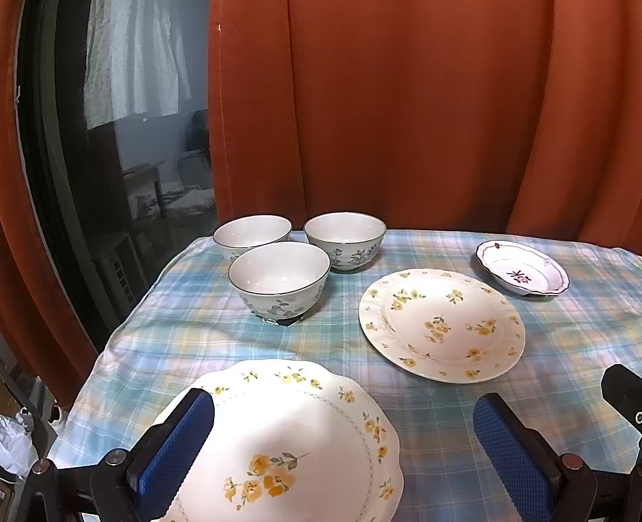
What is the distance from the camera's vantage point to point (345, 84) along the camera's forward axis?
46.6 cm

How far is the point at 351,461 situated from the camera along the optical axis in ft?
0.69

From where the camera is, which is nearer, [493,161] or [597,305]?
[597,305]

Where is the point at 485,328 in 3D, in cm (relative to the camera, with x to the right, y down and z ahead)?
(20.3, 7.9, 34.1)

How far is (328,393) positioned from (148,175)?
1.81 meters

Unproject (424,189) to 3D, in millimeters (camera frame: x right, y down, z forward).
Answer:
(196, -142, 570)

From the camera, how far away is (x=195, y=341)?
1.158ft

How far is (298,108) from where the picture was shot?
49.3cm

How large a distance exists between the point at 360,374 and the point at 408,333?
8.3cm

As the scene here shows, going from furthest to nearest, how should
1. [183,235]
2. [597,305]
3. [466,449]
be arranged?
[183,235] → [597,305] → [466,449]

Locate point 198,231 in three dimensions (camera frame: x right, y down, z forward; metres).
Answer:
(-0.812, -0.209, 1.963)

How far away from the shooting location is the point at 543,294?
1.307 feet

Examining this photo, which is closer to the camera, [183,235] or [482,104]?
[482,104]

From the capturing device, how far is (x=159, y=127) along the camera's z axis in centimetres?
110.0

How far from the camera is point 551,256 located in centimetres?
52.7

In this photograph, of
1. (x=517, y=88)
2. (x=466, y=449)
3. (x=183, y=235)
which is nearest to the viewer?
(x=466, y=449)

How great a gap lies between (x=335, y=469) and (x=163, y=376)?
0.22m

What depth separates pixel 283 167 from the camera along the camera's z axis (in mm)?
552

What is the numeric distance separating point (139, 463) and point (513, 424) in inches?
4.24

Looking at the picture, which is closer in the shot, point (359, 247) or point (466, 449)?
point (466, 449)

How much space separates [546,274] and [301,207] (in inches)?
18.50

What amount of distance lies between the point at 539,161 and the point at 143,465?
67.7cm

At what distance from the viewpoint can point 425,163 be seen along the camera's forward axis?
541 millimetres
